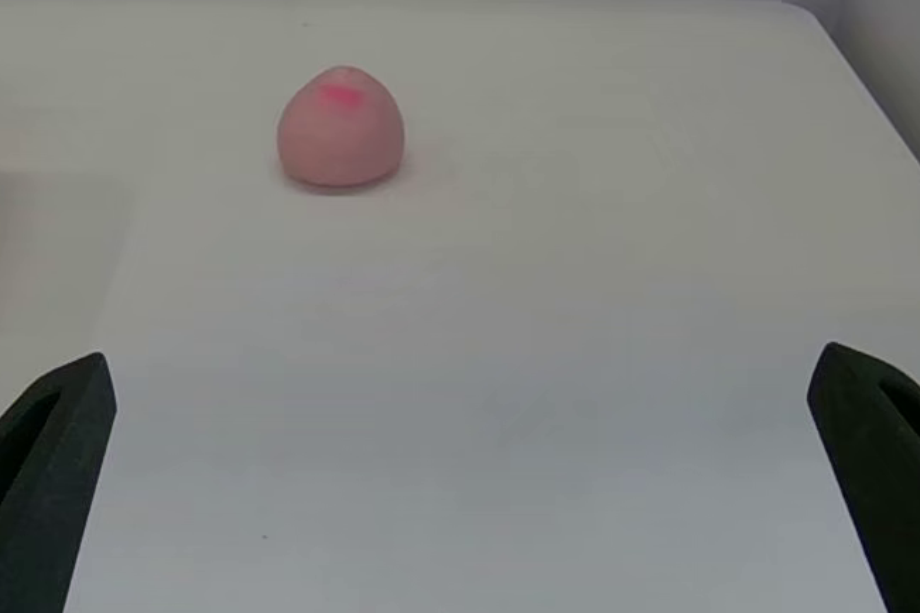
Give me the width of the peach, please. Give it in inches. 2.5 inches
How far does the camera sit from the peach, in inches? 17.7 inches
